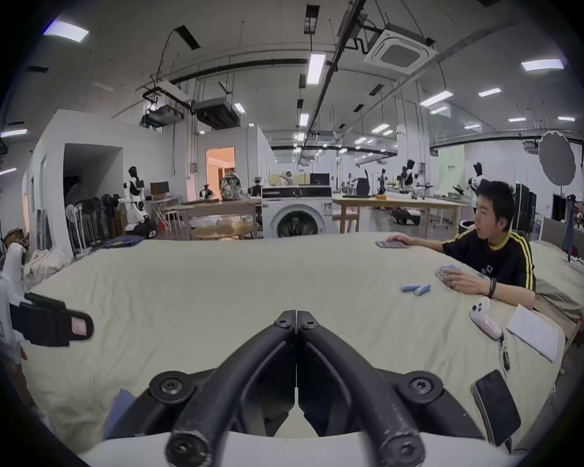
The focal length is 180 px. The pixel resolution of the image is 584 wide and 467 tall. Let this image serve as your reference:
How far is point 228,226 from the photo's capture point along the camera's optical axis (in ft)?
6.435

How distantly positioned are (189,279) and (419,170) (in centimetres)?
709.9

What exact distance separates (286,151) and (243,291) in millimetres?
8389

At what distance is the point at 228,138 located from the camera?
5657mm

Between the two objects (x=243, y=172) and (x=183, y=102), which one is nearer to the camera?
(x=183, y=102)

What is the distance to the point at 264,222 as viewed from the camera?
4.913 ft

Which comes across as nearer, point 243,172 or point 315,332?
point 315,332

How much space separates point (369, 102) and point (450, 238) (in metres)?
7.567

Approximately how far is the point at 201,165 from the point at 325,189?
6.081 metres

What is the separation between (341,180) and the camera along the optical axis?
303.67 inches

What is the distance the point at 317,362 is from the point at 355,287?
46.9cm

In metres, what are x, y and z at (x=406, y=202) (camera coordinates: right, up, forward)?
(1.083, 0.290, 1.477)

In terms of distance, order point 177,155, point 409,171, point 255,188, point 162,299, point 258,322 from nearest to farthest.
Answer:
point 258,322 < point 162,299 < point 255,188 < point 409,171 < point 177,155

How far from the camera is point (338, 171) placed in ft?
25.033

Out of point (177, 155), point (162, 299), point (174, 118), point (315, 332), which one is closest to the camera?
point (315, 332)

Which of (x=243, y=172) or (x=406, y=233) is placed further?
(x=243, y=172)

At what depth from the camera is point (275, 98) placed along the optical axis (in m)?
6.943

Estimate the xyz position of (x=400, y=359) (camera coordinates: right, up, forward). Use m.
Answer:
(0.199, -0.232, 0.239)

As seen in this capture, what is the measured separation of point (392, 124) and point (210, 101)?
279.01 inches

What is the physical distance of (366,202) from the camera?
147.5cm

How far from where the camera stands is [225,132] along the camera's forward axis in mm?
5595

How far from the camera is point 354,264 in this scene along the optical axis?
0.642 metres

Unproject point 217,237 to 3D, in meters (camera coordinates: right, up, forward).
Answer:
(-0.695, -0.039, 1.608)
